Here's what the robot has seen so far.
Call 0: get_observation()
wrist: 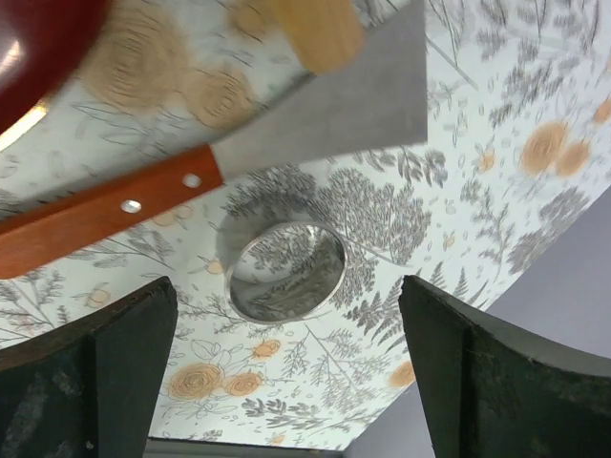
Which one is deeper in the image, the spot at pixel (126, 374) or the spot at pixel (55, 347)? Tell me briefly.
The spot at pixel (126, 374) is further.
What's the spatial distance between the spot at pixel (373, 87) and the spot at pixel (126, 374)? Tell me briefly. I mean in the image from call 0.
Roughly 18.1 centimeters.
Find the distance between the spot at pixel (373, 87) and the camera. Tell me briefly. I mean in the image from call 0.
Estimated at 22.0 centimeters.
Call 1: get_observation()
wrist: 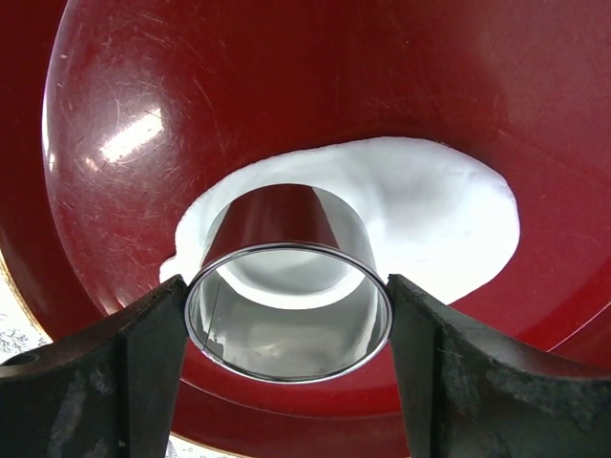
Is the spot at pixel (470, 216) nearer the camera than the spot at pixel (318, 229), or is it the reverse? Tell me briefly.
Looks like the spot at pixel (318, 229).
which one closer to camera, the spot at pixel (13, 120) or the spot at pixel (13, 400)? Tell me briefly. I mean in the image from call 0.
That's the spot at pixel (13, 400).
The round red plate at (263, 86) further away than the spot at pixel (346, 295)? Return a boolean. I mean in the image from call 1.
False
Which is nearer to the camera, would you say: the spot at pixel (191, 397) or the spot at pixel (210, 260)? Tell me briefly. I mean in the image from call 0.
It looks like the spot at pixel (210, 260) is nearer.
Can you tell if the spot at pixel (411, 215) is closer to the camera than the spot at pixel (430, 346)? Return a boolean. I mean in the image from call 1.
False
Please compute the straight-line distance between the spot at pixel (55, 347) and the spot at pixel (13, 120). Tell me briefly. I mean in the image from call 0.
Best guess: 10.3 centimeters.
